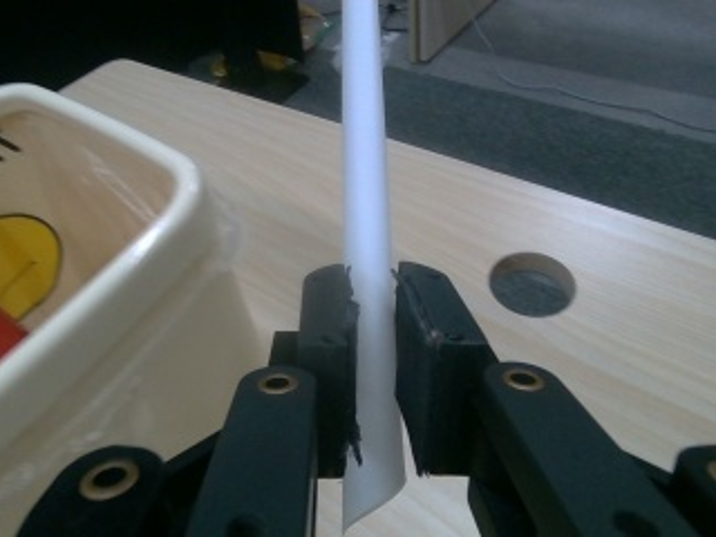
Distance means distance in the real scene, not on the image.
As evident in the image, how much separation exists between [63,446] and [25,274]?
158mm

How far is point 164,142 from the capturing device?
44.3cm

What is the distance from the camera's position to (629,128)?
1367 mm

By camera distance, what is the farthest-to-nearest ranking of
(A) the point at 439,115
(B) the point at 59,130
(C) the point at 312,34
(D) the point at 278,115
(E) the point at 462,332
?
(C) the point at 312,34 > (A) the point at 439,115 > (D) the point at 278,115 > (B) the point at 59,130 > (E) the point at 462,332

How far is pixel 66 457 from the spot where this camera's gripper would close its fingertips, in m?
0.112

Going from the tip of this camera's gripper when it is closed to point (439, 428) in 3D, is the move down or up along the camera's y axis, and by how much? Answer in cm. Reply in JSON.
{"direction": "down", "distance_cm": 1.9}

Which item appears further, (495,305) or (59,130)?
(495,305)

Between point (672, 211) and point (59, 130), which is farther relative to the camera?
point (672, 211)

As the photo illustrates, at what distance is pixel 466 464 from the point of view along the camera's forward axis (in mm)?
79

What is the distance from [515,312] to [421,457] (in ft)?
0.748

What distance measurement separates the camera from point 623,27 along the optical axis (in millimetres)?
1700

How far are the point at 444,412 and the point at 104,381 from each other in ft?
0.382

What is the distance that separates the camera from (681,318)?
27.8 cm

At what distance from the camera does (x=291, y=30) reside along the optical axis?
4.727 ft

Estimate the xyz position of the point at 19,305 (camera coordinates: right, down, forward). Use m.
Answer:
(-0.193, 0.021, 0.263)

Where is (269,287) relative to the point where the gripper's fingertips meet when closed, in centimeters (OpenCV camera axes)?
(-6.0, 0.6, 20.7)

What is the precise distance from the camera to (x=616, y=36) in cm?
167.1

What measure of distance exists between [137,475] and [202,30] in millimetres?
1785

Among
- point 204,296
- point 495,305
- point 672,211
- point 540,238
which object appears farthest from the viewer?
point 672,211

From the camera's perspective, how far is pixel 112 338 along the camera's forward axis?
142 mm

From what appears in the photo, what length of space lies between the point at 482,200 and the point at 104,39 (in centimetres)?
127.4

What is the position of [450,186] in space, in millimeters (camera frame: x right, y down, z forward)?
(68, -60, 364)

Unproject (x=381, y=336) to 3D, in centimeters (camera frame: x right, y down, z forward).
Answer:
(0.4, 1.3, 9.2)

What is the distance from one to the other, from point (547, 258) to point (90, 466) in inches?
11.86

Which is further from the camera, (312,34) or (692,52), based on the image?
(312,34)

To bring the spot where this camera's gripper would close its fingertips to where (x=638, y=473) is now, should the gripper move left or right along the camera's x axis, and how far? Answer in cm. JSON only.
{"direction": "right", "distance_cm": 2.9}

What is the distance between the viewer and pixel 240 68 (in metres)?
1.596
